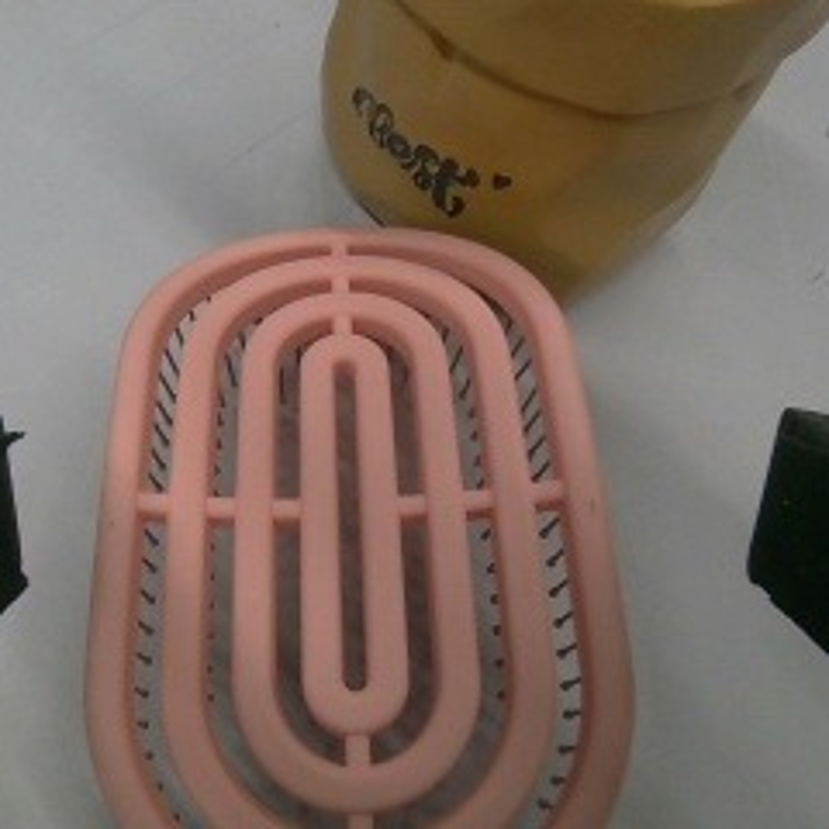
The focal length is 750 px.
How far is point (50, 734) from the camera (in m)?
0.128
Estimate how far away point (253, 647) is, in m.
0.103
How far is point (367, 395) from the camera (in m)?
0.119
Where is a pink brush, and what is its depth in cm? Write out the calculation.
Position in the image: (374, 620)
Edges: (101, 528), (606, 528)
Apparent span = 606 − 101 = 505 px
Actual span ≈ 7.1 cm
Distance = focal length × actual span ÷ apparent span = 750 × 7.1 ÷ 505 = 10.5 cm
